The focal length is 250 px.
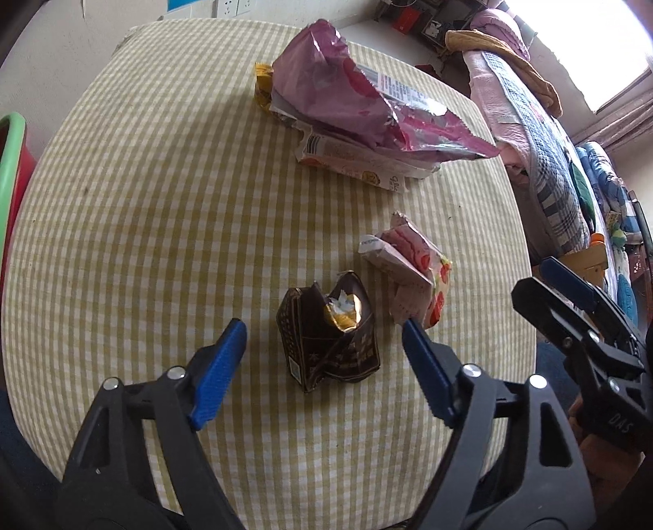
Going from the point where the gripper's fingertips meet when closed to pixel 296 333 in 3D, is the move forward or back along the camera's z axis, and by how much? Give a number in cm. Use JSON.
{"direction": "back", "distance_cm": 2.5}

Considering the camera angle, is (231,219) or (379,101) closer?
(379,101)

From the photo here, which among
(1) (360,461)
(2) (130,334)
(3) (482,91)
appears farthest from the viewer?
(3) (482,91)

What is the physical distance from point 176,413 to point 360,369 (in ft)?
0.312

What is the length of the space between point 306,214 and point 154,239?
3.81 inches

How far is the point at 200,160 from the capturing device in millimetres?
144

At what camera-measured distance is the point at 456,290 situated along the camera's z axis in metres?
0.185

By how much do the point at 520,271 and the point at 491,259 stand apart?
0.066 meters

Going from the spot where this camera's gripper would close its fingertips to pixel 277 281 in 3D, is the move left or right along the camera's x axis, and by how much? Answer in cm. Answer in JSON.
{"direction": "left", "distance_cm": 2.7}

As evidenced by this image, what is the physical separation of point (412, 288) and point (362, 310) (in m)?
0.047

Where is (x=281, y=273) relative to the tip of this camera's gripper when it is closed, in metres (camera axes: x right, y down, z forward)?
(-0.025, -0.025, 0.013)

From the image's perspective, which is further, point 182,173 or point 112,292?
point 182,173

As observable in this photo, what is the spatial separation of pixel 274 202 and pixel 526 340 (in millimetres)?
301

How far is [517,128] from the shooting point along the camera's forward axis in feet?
1.080

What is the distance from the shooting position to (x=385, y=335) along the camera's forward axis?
154 mm

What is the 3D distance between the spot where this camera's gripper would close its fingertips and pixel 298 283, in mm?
28

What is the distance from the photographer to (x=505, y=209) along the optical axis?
24.9cm

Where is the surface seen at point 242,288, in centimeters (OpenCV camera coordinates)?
(-4.6, 1.8, 13.4)

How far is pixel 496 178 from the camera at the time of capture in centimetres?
26.3

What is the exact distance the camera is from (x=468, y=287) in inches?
7.53

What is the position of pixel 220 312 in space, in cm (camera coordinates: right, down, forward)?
(-5.7, 3.1, 12.6)

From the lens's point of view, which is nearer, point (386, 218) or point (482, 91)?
point (386, 218)

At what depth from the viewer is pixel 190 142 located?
14.4cm

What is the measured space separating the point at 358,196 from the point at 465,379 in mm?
140

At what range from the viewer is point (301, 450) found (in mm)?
116

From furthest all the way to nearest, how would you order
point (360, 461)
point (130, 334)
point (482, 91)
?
point (482, 91) > point (360, 461) > point (130, 334)

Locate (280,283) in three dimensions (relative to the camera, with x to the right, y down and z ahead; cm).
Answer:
(-2.6, 1.6, 14.2)
